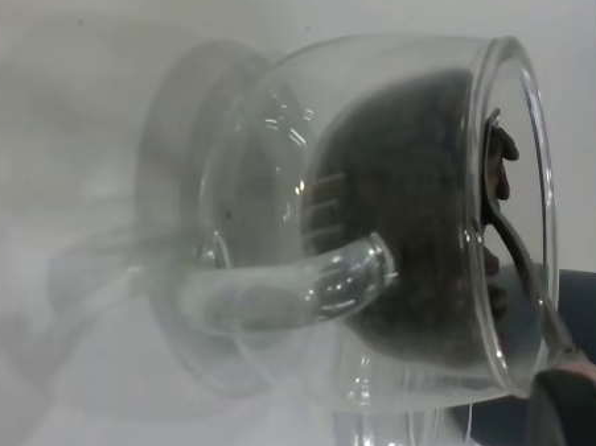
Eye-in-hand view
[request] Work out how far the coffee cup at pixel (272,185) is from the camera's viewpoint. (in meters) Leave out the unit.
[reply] 0.234
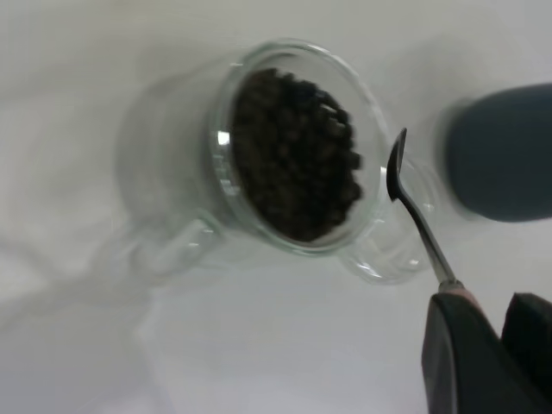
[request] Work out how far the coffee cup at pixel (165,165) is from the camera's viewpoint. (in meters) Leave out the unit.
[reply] 0.266
